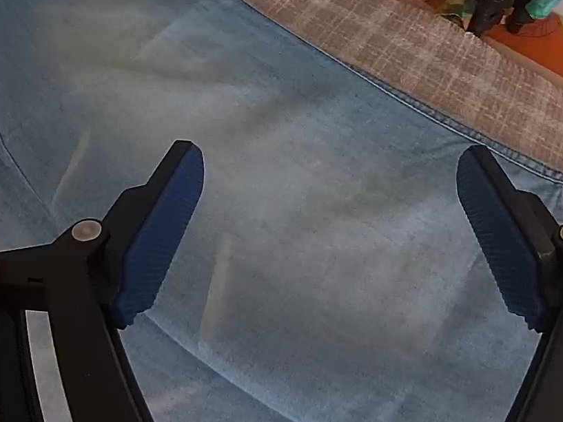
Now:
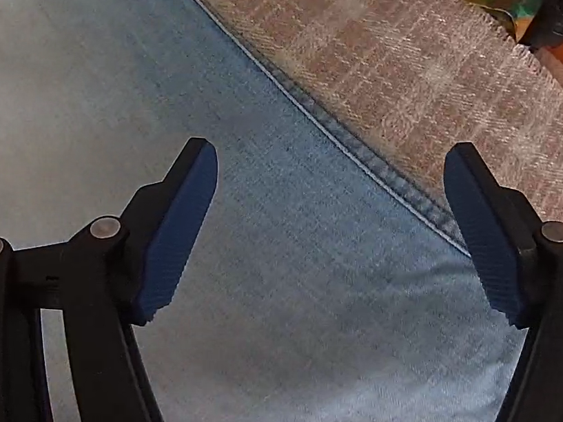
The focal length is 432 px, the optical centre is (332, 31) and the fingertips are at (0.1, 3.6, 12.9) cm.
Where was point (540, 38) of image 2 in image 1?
[479, 27]
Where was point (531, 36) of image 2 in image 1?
[473, 26]
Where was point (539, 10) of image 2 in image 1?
[474, 11]
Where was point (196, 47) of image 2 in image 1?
[294, 55]
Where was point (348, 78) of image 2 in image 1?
[378, 61]
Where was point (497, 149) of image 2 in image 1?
[466, 87]
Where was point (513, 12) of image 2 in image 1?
[459, 14]
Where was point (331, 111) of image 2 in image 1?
[374, 77]
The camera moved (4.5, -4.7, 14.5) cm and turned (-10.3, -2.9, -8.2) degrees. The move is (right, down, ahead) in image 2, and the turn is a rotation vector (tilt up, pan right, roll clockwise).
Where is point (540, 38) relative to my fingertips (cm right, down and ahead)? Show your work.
Match in image 1: (479, 27)
Lens distortion: large, but it has little effect on this depth
Without the rotation = (479, 27) rotated by (10.3, 2.9, 8.2) degrees = (511, -29)
Parallax in y = -29 − 38 = -67 px
Pixels from centre = -29 − 31 = -60 px
Depth = (focal length × move down − pixels from centre × move ahead) ÷ parallax = (432 × (-4.7) − (-60) × 14.5) ÷ (-67) = (-2030.4 − (-870)) ÷ (-67) = -1160.4 ÷ (-67) = 17.3 cm
Right of the camera ≈ 9.1 cm
Down from the camera ≈ 0.3 cm
Offset = (right, down, depth) − fingertips = (9.1, 0.3, 17.3) − (0.1, 3.6, 12.9) = (9.0, -3.3, 4.4) cm
Is that point where the fingertips would close? no
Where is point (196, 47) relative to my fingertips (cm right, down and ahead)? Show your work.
Match in image 1: (294, 55)
Lens distortion: small
Without the rotation = (294, 55) rotated by (10.3, 2.9, 8.2) degrees = (318, -27)
Parallax in x = 318 − 196 = 122 px
Pixels from centre = 318 − 332 = -14 px
Depth = (focal length × move right − pixels from centre × move ahead) ÷ parallax = (432 × 4.5 − (-14) × 14.5) ÷ 122 = (1944 − (-203)) ÷ 122 = 2147 ÷ 122 = 17.6 cm
Right of the camera ≈ -5.7 cm
Down from the camera ≈ 0.7 cm
Offset = (right, down, depth) − fingertips = (-5.7, 0.7, 17.6) − (0.1, 3.6, 12.9) = (-5.8, -2.9, 4.7) cm
Is that point where the fingertips would close? no
